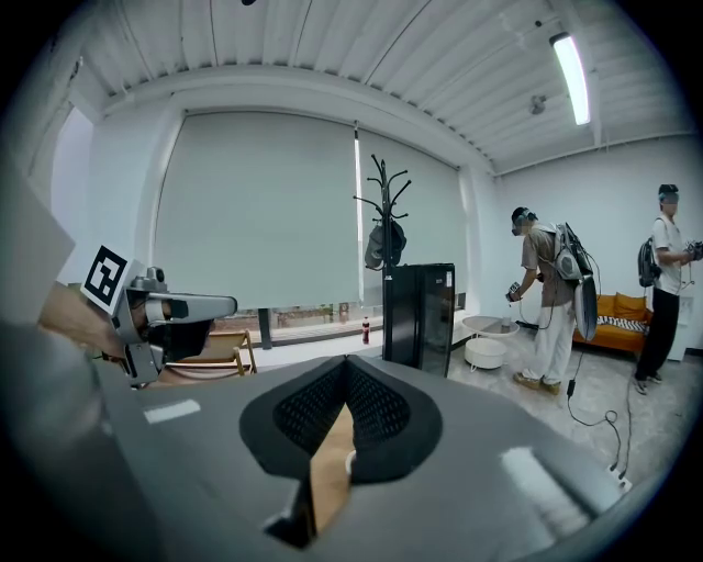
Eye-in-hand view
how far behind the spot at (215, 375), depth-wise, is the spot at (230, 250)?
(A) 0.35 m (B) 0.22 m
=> (A)
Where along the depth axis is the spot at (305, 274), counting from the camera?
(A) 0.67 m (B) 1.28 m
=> (B)
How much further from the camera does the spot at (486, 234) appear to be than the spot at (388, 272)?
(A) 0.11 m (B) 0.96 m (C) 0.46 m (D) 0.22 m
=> (B)
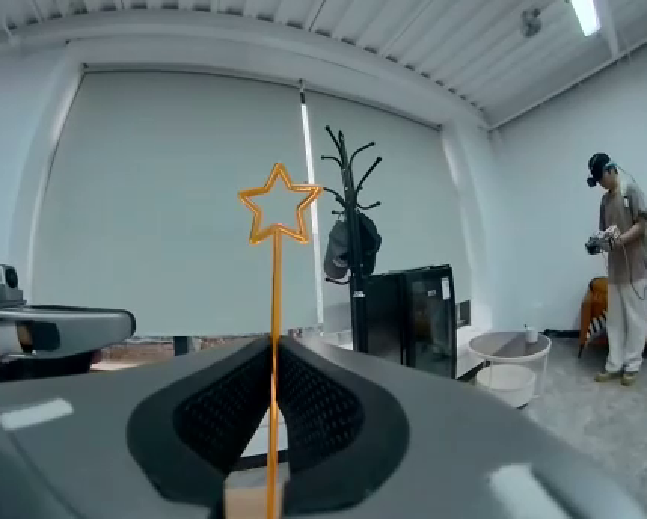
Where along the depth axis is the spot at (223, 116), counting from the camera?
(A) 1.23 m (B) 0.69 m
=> (A)
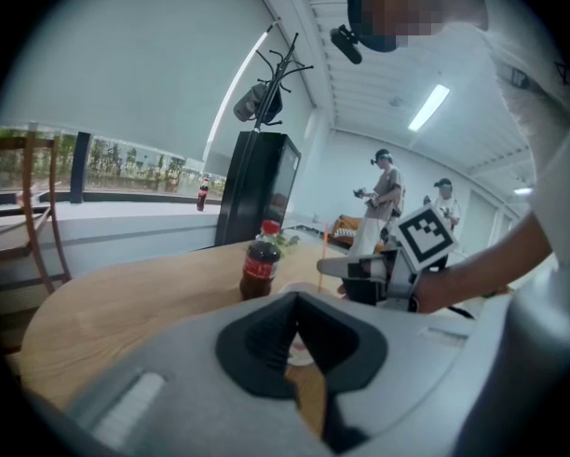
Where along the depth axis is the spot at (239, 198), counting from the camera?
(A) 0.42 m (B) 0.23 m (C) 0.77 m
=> (C)
